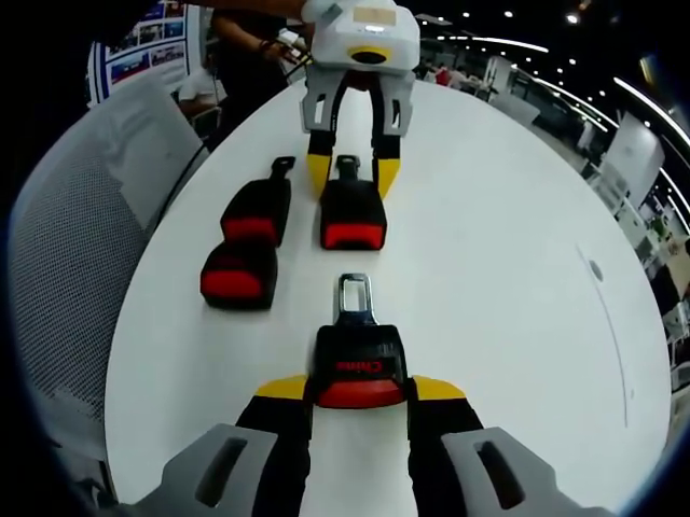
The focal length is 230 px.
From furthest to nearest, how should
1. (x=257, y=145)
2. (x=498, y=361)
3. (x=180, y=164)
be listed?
(x=257, y=145) > (x=180, y=164) > (x=498, y=361)

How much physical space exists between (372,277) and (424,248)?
0.06 meters

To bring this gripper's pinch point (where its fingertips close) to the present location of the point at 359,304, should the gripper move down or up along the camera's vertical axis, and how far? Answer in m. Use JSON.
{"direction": "up", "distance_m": 0.035}

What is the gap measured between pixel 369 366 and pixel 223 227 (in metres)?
0.15

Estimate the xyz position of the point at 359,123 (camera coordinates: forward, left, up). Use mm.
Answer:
(378, -15, 275)

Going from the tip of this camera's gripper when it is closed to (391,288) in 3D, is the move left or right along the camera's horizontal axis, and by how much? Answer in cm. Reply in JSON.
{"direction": "right", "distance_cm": 2.7}

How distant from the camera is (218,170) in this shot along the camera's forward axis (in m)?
0.26

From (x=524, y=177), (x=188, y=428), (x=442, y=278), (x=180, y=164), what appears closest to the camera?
(x=188, y=428)

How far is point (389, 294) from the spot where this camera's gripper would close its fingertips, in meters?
0.06

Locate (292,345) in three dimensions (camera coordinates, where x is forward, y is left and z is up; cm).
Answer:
(14.0, 3.9, -5.2)

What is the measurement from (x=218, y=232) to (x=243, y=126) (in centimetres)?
31.4

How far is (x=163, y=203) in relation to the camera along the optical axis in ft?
0.70

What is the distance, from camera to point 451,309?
0.16 m

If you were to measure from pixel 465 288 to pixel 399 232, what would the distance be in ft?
0.26

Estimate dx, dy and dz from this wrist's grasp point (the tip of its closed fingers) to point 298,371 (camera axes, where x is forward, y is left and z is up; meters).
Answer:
(0.005, 0.038, -0.004)

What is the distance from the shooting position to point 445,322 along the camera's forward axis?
15.8 cm

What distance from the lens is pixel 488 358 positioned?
141mm

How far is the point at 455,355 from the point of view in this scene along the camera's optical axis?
142 millimetres

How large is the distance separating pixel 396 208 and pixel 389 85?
0.412 ft

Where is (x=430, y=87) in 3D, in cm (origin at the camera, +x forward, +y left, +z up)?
(91.8, -43.5, 98.5)

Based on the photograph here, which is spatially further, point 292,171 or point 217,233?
point 292,171

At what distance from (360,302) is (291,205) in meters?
0.12

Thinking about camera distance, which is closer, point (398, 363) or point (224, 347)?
point (398, 363)

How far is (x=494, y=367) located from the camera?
0.14 m

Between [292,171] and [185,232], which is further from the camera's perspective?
[292,171]

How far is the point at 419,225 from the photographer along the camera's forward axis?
21.5 centimetres

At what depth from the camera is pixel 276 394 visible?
0.262 feet
